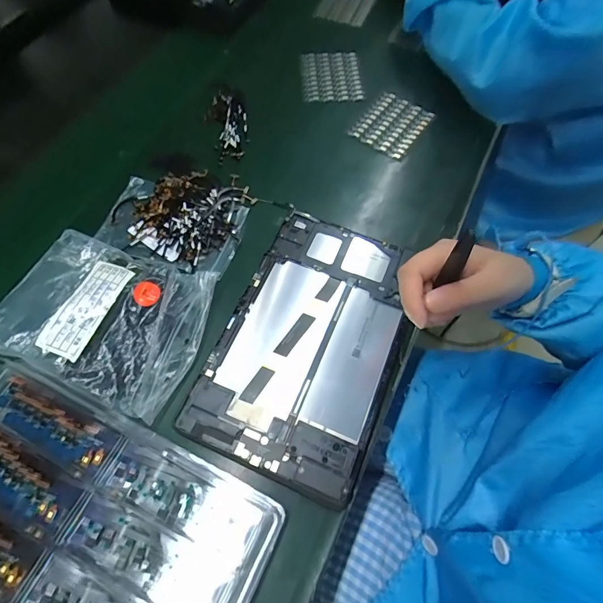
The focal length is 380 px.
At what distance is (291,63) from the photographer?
0.55 meters

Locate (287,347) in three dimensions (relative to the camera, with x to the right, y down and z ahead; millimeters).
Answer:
(-12, 41, 341)

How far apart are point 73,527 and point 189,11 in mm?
689

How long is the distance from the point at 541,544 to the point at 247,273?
319 millimetres

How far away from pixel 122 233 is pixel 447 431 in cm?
43.0

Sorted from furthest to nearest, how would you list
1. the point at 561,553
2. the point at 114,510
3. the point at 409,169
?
the point at 409,169, the point at 114,510, the point at 561,553

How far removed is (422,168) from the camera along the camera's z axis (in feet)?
1.50

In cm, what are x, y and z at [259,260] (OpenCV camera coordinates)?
(-4.2, -4.1, 38.5)

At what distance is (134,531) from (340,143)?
1.505 feet

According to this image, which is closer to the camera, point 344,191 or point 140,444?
point 140,444

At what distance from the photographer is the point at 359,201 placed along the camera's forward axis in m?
0.45

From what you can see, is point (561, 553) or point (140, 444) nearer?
point (561, 553)

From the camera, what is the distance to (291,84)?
53.3cm

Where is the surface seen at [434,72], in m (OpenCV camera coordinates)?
(0.183, -0.315, 0.528)

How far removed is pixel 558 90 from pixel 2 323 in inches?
24.75

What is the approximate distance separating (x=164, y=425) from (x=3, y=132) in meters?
1.20

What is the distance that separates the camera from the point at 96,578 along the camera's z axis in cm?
26.4

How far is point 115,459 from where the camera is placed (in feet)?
0.98

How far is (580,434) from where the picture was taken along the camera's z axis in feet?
0.95

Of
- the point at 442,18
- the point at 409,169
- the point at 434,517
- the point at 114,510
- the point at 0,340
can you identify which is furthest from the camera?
the point at 442,18

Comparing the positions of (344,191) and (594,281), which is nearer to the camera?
(594,281)

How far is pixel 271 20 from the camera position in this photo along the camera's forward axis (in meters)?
0.65

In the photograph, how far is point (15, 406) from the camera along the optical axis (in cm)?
31.9
